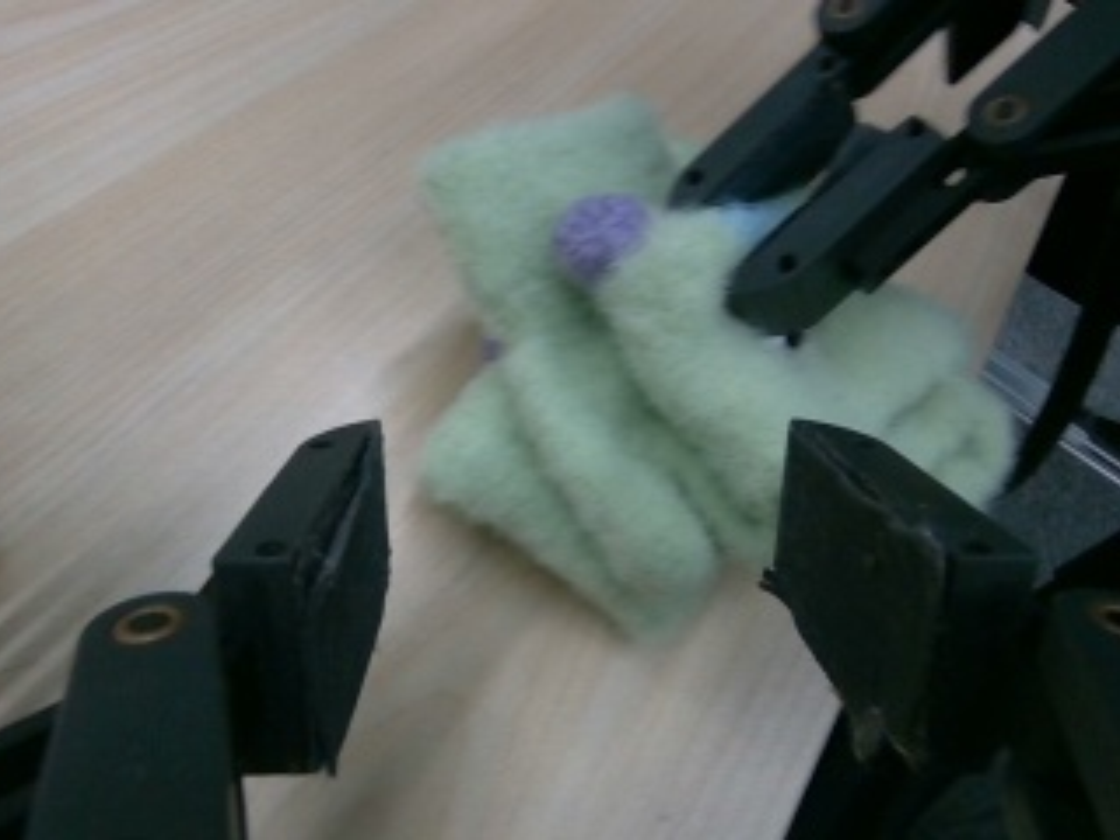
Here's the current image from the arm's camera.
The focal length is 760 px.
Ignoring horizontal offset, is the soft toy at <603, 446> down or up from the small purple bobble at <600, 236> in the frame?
down

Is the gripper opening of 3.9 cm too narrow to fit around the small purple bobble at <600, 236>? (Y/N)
N.

